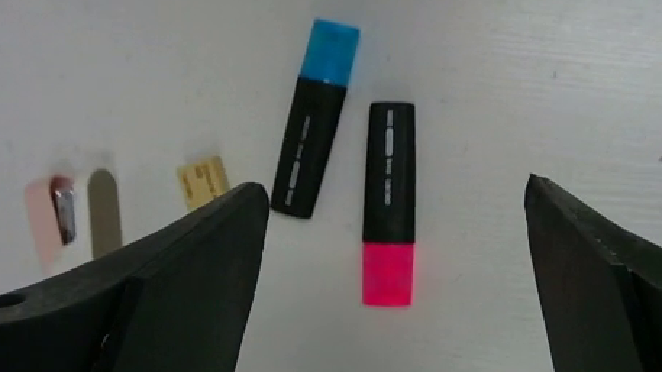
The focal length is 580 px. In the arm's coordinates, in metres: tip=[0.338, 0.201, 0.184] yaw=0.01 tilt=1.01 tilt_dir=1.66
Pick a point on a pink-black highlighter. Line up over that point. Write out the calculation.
Pink-black highlighter: pixel (388, 229)
Spot straight below the gripper: (442, 194)
Gap right in the image ~ -0.026 m
Gap up in the image ~ -0.017 m
Image right, in the arm's axes = (cos(yaw), sin(yaw)) = (cos(0.01), sin(0.01)) = (1.000, 0.010)
Image up, in the arm's axes = (-sin(yaw), cos(yaw)) = (-0.010, 1.000)
Move = gap right * image right + gap up * image up = -0.026 * (1.000, 0.010) + (-0.017) * (-0.010, 1.000) = (-0.026, -0.017) m
Target = tip + move = (0.338, 0.201) + (-0.026, -0.017) = (0.312, 0.184) m
Length of the move = sqrt((-0.026)**2 + (-0.017)**2) = 0.031 m
Lined up to begin with (within 0.02 m)? 0.031 >= 0.02, so no
